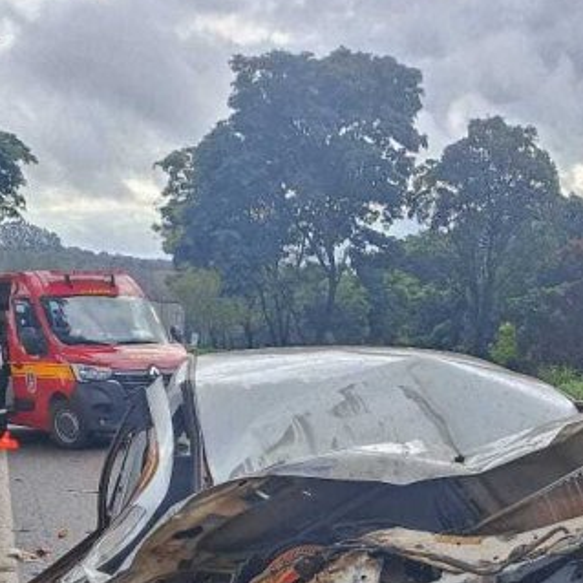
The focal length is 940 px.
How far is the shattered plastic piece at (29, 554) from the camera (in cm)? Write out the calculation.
Endpoints: (7, 552), (50, 555)
Real size ≈ 29.5 cm
Size in pixels = √((50 - 7)² + (555 - 552)²) = 43 px
Depth = focal length × real size / size in pixels = 940 × 29.5 / 43 = 644.9 cm
